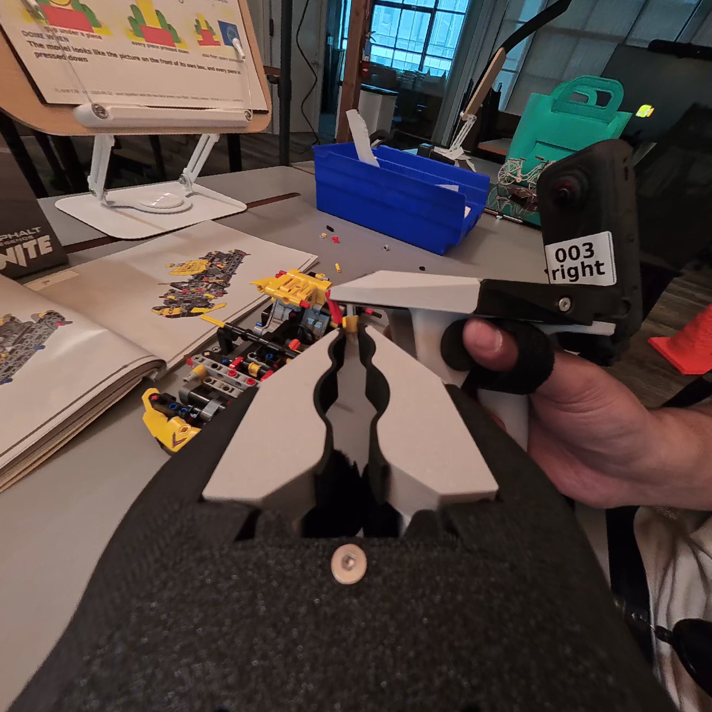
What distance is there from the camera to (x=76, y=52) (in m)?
0.286

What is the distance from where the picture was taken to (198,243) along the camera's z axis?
40.8 centimetres

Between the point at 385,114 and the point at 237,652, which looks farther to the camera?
the point at 385,114

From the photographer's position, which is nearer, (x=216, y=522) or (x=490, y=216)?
(x=216, y=522)

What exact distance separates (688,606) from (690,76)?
6.417 metres

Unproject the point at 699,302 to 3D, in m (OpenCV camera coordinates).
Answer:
(2.847, -0.441, 2.476)

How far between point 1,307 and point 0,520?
17.2cm

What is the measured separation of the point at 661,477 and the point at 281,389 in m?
0.197

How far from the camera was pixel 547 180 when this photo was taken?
18.3cm

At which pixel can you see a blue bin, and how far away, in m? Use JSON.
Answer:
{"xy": [393, 200], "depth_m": 0.501}

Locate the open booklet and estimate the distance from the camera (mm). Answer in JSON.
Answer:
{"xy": [127, 304], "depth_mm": 292}

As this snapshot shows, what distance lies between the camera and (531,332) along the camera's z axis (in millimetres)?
133

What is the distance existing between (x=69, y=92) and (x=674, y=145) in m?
1.546

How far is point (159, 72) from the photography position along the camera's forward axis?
341 mm

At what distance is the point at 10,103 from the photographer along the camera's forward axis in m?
0.261

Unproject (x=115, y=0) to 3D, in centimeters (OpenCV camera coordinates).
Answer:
(-24.5, -36.2, 30.5)

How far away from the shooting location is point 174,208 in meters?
0.461

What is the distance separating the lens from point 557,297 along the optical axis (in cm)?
12.7

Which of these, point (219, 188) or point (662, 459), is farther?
point (219, 188)
